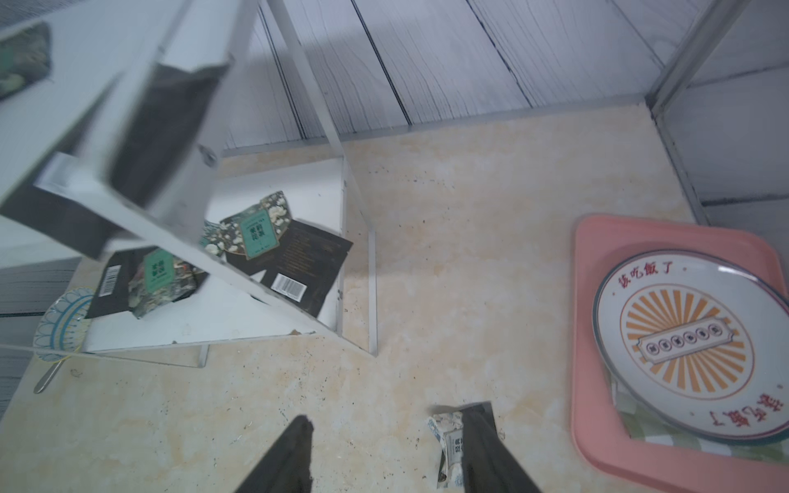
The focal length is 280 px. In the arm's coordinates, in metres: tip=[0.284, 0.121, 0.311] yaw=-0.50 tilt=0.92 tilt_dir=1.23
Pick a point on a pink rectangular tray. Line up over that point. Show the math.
Pink rectangular tray: at (584, 341)
Where the gripper would land: (434, 408)
Error right in the image ≈ 0.190 m
Error up in the image ≈ 0.073 m
Image right, in the arm's axes = (cos(yaw), sin(yaw)) = (cos(-0.50), sin(-0.50)) = (0.878, -0.479)
Image up, in the arm's axes = (-sin(yaw), cos(yaw)) = (0.479, 0.878)
Move = error right × image right + error up × image up = 0.190 × (0.878, -0.479) + 0.073 × (0.479, 0.878) = (0.202, -0.027) m
Target = tip + move = (0.284, 0.121) + (0.202, -0.027) = (0.486, 0.094) m
Length of the move = √(0.202² + (-0.027)²) = 0.204 m
Lined up before moving (within 0.02 m)? 0.204 ≥ 0.02, so no
